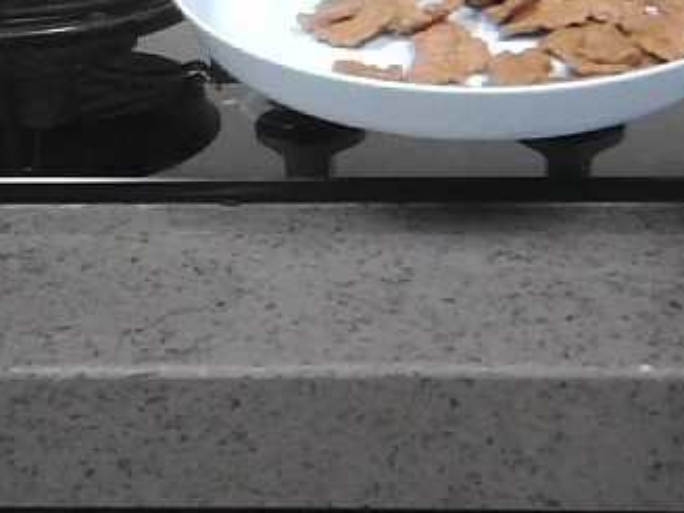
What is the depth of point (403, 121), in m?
0.250
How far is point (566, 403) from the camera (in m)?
0.234
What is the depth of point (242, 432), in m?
0.239
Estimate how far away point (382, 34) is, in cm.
30.2
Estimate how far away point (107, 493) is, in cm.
24.6
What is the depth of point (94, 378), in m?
0.234
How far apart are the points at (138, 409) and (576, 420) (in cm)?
10.1
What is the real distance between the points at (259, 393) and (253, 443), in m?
0.014
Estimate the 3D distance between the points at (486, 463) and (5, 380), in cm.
11.3
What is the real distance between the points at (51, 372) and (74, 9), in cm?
27.5
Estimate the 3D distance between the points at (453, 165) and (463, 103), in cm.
62.5
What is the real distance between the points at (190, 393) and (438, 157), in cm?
63.5
